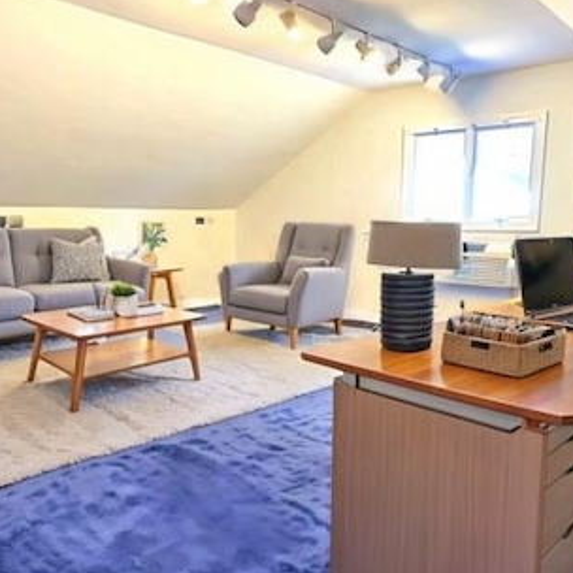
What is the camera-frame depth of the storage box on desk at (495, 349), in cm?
169.5
